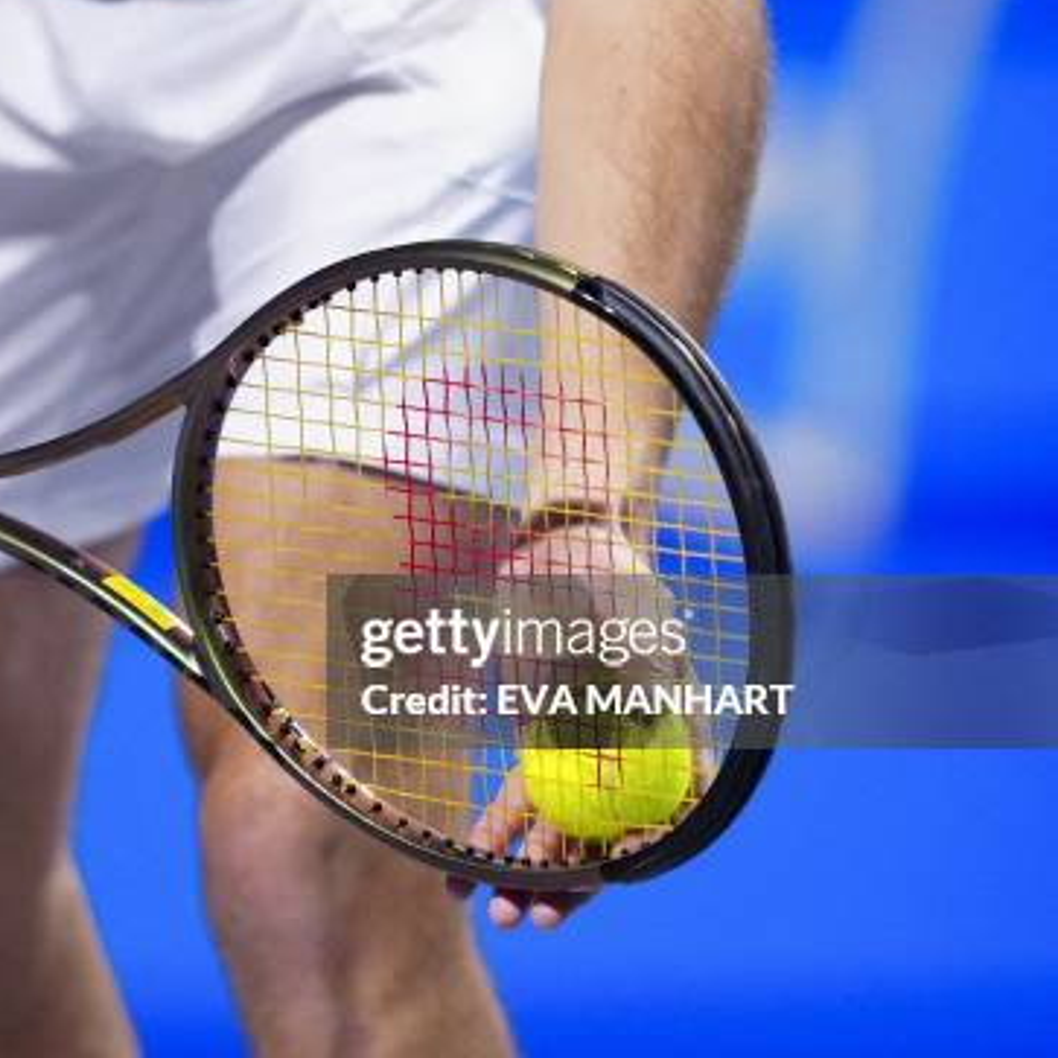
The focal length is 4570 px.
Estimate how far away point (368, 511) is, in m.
1.816
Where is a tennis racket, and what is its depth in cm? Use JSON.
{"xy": [421, 514], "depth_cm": 181.4}
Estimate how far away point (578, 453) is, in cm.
172.4
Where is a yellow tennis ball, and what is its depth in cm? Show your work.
Pixel: (610, 779)
Opposite edges: (526, 791), (692, 770)
Size in pixels = sqrt((692 - 526)^2 + (791 - 770)^2) = 167 px
Real size: about 6.1 cm
Depth = focal length * real size / size in pixels = 4570 * 6.1 / 167 = 166.9 cm
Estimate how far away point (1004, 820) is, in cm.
252.6
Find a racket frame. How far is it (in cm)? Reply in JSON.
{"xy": [199, 572], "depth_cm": 174.9}
